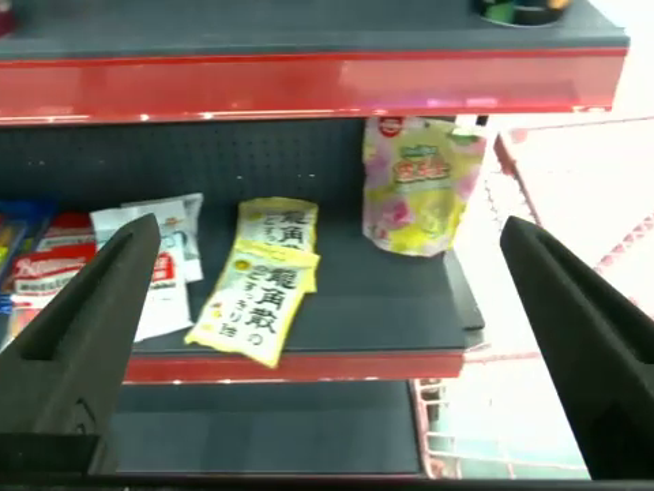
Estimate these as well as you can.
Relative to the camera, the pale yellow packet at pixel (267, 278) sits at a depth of 64.8 cm.
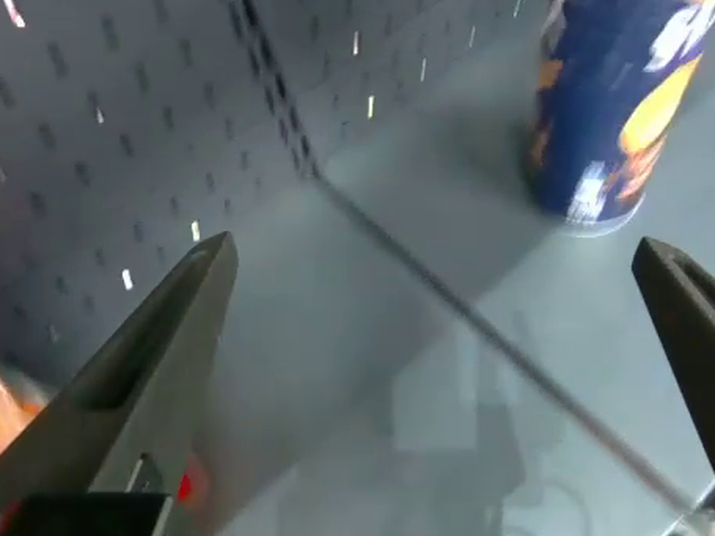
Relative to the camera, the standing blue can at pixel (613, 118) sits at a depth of 22.4 cm.
